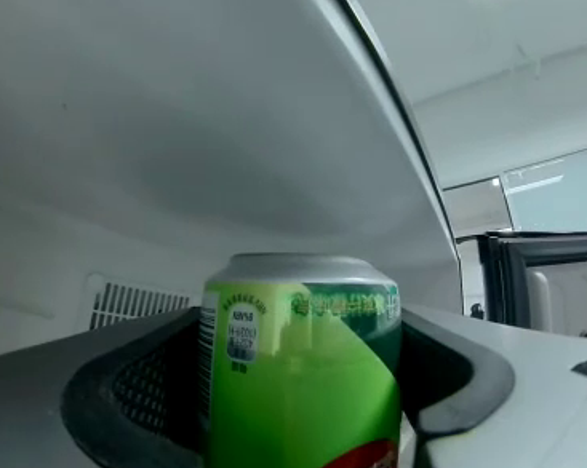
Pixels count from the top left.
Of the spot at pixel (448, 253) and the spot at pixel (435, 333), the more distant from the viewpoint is the spot at pixel (448, 253).
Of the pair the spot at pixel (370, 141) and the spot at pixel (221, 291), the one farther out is the spot at pixel (221, 291).
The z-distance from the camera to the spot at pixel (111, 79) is 3.4 centimeters.
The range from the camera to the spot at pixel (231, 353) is 7.5 centimeters.
